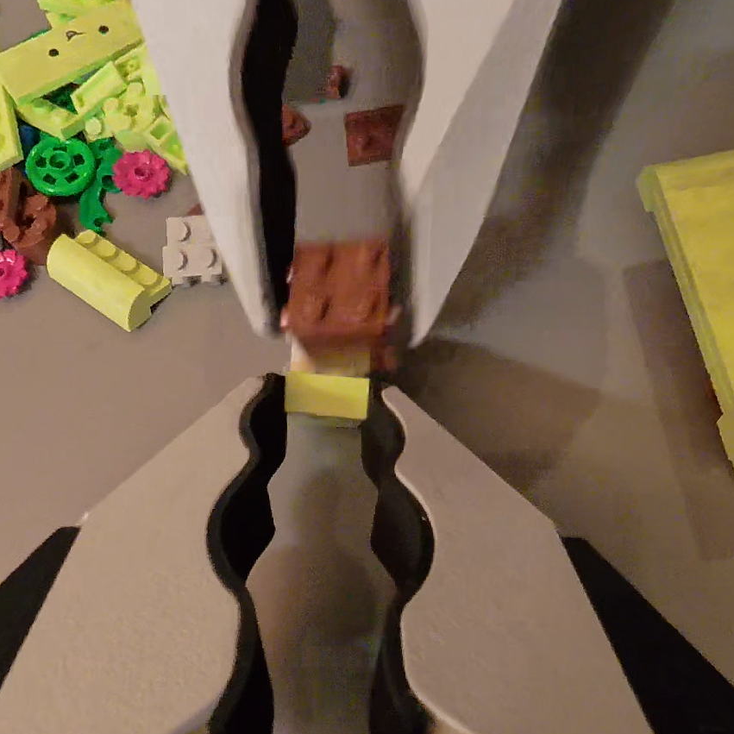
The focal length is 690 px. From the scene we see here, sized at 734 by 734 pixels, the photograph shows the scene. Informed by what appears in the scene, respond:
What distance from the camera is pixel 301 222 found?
0.620 ft

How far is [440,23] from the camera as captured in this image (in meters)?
0.104

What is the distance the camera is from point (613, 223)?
0.175 meters

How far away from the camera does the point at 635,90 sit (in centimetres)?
19.0

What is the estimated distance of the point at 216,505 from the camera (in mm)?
96

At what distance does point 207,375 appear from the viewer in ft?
0.572

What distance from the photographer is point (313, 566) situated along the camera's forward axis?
150 mm

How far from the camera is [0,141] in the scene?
20.0 centimetres
